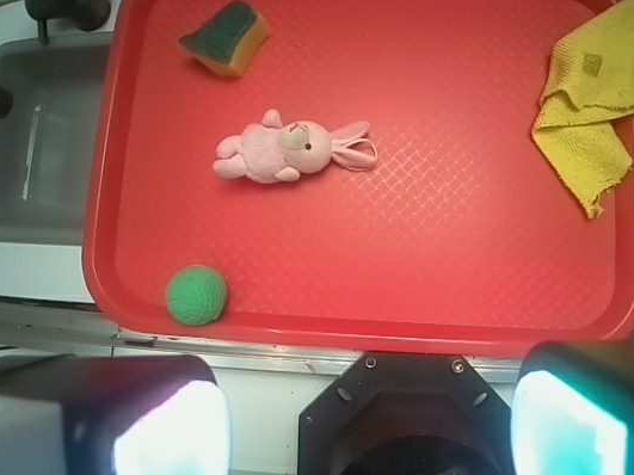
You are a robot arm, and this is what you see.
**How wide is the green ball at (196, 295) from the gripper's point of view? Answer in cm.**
4.0 cm

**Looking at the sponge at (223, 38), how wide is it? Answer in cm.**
Looks like 5.6 cm.

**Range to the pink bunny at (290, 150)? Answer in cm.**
Maybe 26.5 cm.

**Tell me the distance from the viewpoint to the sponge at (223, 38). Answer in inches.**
Estimated at 11.1 in.

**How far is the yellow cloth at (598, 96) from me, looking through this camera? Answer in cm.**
Close to 29.0 cm.

